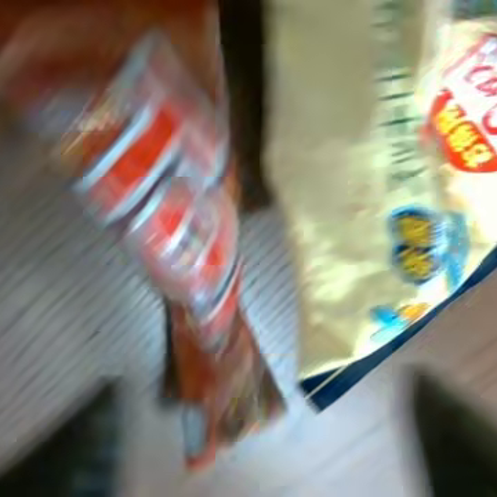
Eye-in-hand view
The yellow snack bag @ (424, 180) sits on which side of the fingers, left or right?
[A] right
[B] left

A

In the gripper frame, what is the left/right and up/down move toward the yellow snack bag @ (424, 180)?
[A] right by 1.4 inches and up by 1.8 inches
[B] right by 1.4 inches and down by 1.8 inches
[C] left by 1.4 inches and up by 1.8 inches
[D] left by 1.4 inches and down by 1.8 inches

A

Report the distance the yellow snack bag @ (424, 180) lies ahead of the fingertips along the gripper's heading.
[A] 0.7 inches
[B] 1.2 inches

A

